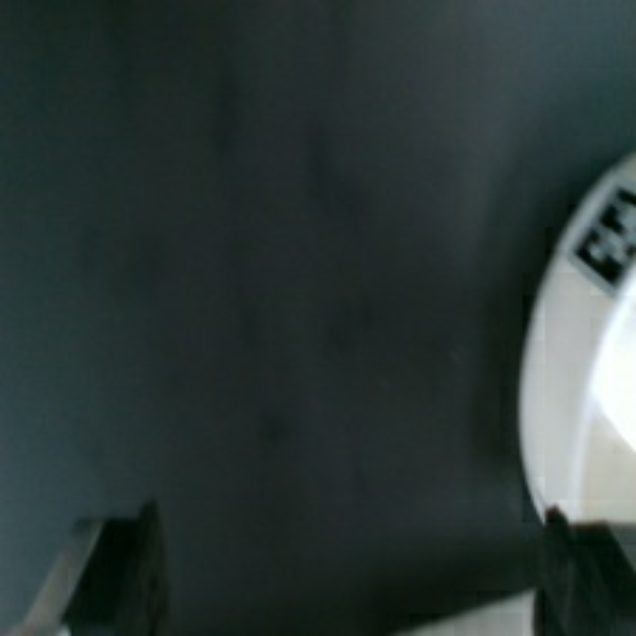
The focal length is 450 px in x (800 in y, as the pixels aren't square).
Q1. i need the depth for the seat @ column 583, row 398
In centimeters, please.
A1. The seat @ column 583, row 398 lies at roughly 13.8 cm from the camera.

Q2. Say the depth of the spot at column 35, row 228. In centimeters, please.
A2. In this image, the depth of the spot at column 35, row 228 is roughly 14.4 cm.

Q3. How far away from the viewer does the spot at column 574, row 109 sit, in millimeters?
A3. Relative to the camera, the spot at column 574, row 109 sits at a depth of 160 mm.

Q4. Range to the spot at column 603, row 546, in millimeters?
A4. From the lens, the spot at column 603, row 546 is about 74 mm away.

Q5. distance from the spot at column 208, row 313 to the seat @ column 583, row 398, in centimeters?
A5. Measured point to point, the spot at column 208, row 313 and the seat @ column 583, row 398 are 12.2 cm apart.

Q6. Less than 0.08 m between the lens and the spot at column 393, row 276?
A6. no

